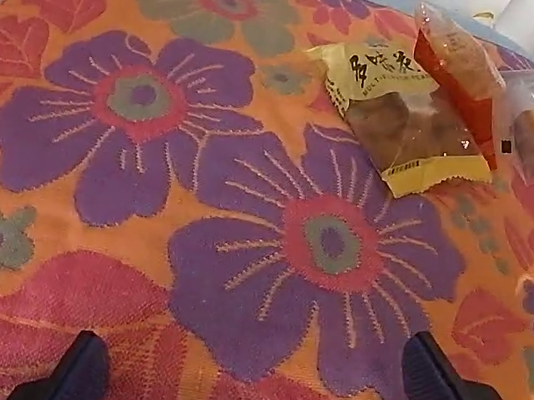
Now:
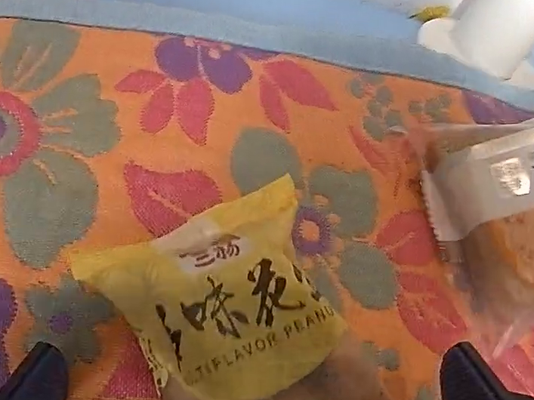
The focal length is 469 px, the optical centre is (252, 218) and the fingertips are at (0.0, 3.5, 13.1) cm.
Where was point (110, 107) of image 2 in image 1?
[294, 8]
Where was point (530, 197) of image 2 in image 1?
out of view
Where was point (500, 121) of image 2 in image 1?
[532, 72]
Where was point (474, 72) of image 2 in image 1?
[513, 44]
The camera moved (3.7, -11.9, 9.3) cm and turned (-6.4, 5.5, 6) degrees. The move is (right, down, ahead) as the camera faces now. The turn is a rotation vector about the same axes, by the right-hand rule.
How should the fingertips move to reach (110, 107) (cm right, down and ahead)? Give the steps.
Same point in image 1: (294, 8)
Lens distortion: too large to triangulate
Depth ≈ 16.0 cm
Right of the camera ≈ -5.1 cm
Down from the camera ≈ -4.0 cm
From the fingertips = (right, down, depth) - fingertips = (-5.1, -4.0, 16.0) - (0.0, 3.5, 13.1) = (-5.1, -7.5, 2.9) cm
Would closing now pinch that exact spot? no
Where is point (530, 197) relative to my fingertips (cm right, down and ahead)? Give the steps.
Same point in image 1: out of view, so can't triangulate
Depth ≈ 16.4 cm
Right of the camera ≈ 11.2 cm
Down from the camera ≈ -0.9 cm
From the fingertips = (right, down, depth) - fingertips = (11.2, -0.9, 16.4) - (0.0, 3.5, 13.1) = (11.2, -4.4, 3.3) cm
Would closing now pinch that exact spot? no
